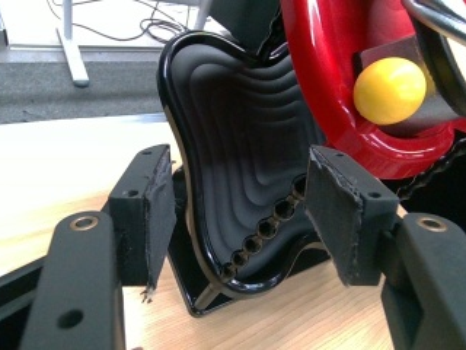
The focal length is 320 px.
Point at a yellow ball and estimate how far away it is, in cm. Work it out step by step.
Position in the image: (391, 83)
Opposite edges: (366, 67), (411, 112)
Size in pixels = √((411 - 366)² + (112 - 67)²) = 64 px
True size ≈ 3.0 cm
Distance = focal length · true size / size in pixels = 320 · 3.0 / 64 = 15.0 cm
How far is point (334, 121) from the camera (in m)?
0.167
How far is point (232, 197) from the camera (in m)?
0.358
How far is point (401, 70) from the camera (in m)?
0.144
